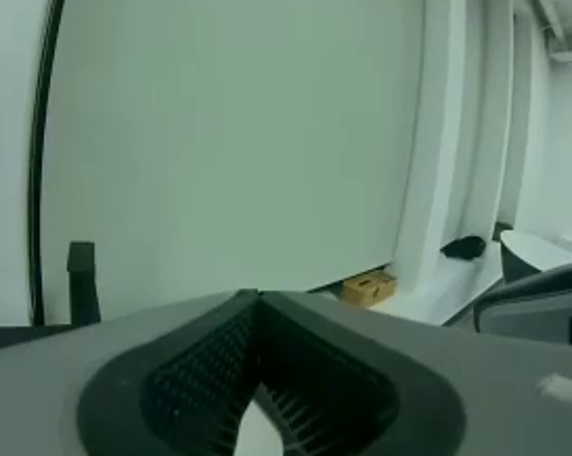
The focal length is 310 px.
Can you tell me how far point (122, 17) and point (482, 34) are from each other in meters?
2.292

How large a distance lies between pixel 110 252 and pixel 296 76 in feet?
2.441

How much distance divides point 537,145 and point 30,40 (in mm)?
3717

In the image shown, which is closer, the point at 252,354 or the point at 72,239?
the point at 252,354

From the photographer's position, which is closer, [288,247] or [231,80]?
[231,80]

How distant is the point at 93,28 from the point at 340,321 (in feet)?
2.503

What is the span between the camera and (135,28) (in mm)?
575

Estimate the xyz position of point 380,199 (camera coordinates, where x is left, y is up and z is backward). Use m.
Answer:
(-0.414, 0.114, -1.376)

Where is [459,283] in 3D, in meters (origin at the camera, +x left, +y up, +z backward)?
(-1.065, -0.377, -1.909)

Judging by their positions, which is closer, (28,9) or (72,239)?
(28,9)

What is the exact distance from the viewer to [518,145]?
2421 mm

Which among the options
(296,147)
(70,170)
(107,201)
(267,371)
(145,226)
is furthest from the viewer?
(296,147)

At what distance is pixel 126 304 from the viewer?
811mm

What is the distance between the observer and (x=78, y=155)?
23.96 inches

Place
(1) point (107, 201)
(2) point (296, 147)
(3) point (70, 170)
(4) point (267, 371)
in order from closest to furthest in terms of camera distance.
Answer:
(4) point (267, 371) → (3) point (70, 170) → (1) point (107, 201) → (2) point (296, 147)

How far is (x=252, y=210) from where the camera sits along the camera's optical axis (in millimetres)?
964

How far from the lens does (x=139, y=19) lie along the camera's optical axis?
0.573m

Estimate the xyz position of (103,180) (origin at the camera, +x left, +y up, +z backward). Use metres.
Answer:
(0.428, 0.095, -0.664)

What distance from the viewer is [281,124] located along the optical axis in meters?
0.927

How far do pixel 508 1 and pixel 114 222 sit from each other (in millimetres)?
2693

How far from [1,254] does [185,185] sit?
18.19 inches

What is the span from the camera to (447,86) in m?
1.272

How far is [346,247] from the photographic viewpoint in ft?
4.330
